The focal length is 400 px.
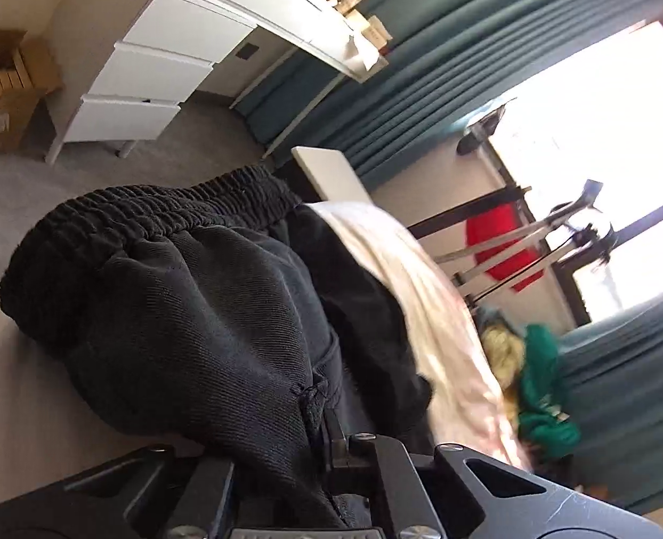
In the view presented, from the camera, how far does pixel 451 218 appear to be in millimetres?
1060

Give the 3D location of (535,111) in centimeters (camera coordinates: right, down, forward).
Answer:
(102.2, -81.9, 168.4)

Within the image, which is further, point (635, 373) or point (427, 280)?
point (635, 373)

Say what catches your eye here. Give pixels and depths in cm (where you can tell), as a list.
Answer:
- brown cardboard box [8, 87]: 67.9 cm
- gathered elastic waistband [132, 213]
- bright window [621, 130]

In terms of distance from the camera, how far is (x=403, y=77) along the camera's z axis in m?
1.650

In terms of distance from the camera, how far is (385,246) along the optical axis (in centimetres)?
62.0

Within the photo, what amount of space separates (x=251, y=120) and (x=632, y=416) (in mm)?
2454

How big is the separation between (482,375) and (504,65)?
1.429 m

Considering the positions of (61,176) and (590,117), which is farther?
(590,117)

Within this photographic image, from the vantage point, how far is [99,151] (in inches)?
42.82

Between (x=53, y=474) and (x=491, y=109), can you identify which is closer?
(x=53, y=474)

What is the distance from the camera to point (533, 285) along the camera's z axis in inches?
67.31

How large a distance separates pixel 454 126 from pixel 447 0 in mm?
644

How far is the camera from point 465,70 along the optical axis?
153.3 centimetres

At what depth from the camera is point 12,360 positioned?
0.573ft

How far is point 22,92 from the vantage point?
680 mm

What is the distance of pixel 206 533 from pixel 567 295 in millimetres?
2022

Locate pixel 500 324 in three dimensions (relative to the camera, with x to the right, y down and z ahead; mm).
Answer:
(721, 216, 1561)
